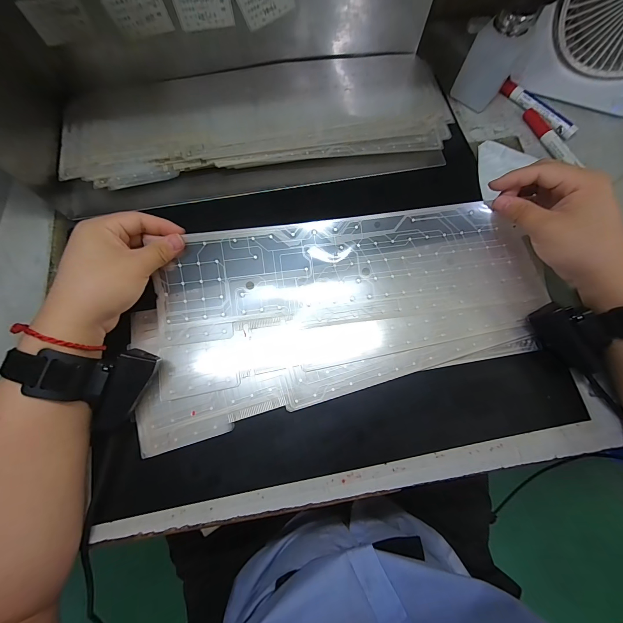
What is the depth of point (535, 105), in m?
0.393
